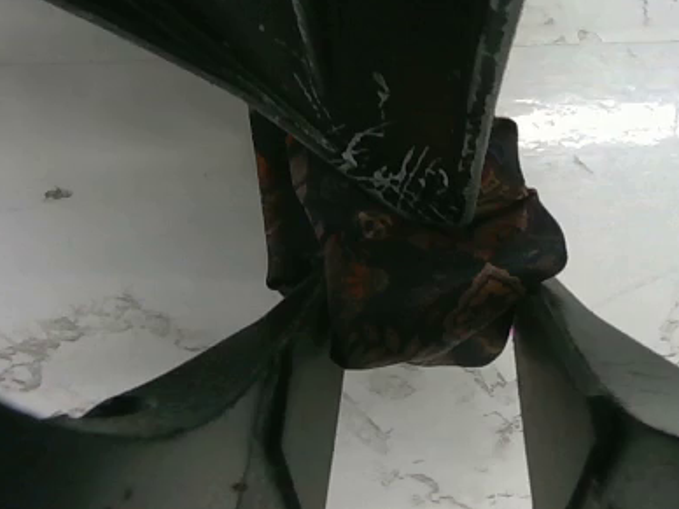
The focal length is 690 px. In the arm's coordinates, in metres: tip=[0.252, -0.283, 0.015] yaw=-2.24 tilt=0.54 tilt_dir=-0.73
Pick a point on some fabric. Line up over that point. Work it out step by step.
Fabric: at (422, 294)
Going straight down, the gripper lands at: (427, 273)
Error right in the image ≈ -0.002 m
Error up in the image ≈ 0.012 m, after correcting for the viewing angle (in raw pixels, the point is below the landing spot)
Image right, in the arm's axes = (cos(yaw), sin(yaw)) = (cos(-2.24), sin(-2.24)) = (-0.620, -0.784)
Image up, in the arm's axes = (-sin(yaw), cos(yaw)) = (0.784, -0.620)
Move = error right · image right + error up · image up = -0.002 · (-0.620, -0.784) + 0.012 · (0.784, -0.620) = (0.011, -0.006) m
New position = tip + move = (0.252, -0.283) + (0.011, -0.006) = (0.263, -0.289) m
Length of the move = √(0.011² + (-0.006)²) = 0.013 m
Already lined up (within 0.02 m)? 0.013 < 0.02, so yes
